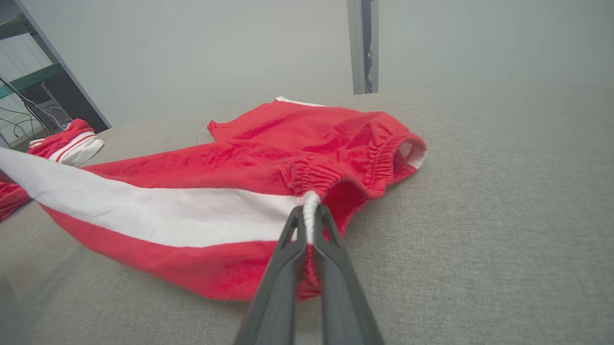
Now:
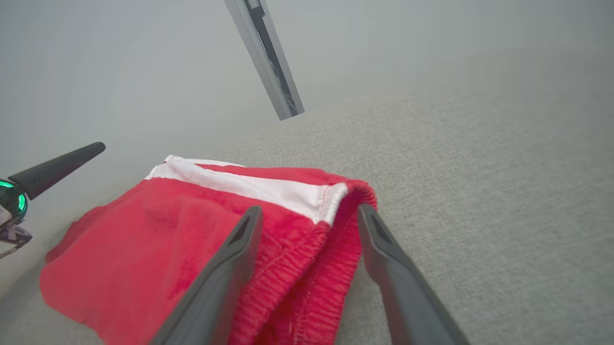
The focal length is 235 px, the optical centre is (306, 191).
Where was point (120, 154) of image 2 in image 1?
[210, 89]
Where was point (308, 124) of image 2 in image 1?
[399, 99]
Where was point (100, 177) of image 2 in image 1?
[186, 104]
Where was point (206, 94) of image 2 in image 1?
[299, 57]
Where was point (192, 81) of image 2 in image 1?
[292, 42]
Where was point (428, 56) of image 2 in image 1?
[505, 74]
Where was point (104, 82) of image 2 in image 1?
[220, 24]
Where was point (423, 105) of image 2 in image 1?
[497, 106]
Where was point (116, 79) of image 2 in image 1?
[231, 24]
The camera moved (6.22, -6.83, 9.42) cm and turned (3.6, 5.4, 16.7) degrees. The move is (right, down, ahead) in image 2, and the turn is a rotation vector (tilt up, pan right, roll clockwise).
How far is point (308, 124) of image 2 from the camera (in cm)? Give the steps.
In image 1: (399, 99)
Lens distortion: small
With the camera's turn undone = (399, 99) rotated by (-3.6, -5.4, -16.7) degrees = (346, 99)
Disparity in x = 346 − 308 = 38 px
Pixels from centre = 346 − 306 = 40 px
Depth = (focal length × move right − pixels from centre × move ahead) ÷ disparity = (235 × 6.22 − 40 × 9.42) ÷ 38 = (1461.7 − 376.8) ÷ 38 = 1084.9 ÷ 38 = 28.6 cm
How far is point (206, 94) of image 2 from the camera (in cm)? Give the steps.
In image 1: (299, 57)
Lens distortion: small
With the camera's turn undone = (299, 57) rotated by (-3.6, -5.4, -16.7) degrees = (242, 85)
Disparity in x = 242 − 206 = 36 px
Pixels from centre = 242 − 306 = -64 px
Depth = (focal length × move right − pixels from centre × move ahead) ÷ disparity = (235 × 6.22 − (-64) × 9.42) ÷ 36 = (1461.7 − (-602.88)) ÷ 36 = 2064.58 ÷ 36 = 57.3 cm
